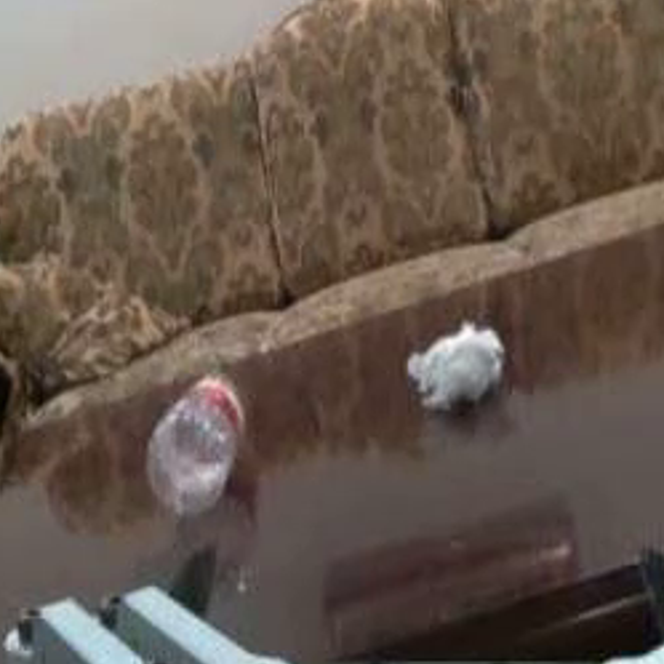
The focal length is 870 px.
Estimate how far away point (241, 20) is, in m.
2.47
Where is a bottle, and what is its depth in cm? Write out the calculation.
Location: (196, 438)
Endpoints: (156, 429), (234, 458)
Size in the image = √((234 - 156)² + (458 - 429)²) = 83 px
Actual size ≈ 6.2 cm
Depth = focal length · actual size / size in the image = 870 · 6.2 / 83 = 65.0 cm
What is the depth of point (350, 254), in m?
2.15
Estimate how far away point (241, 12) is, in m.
2.47
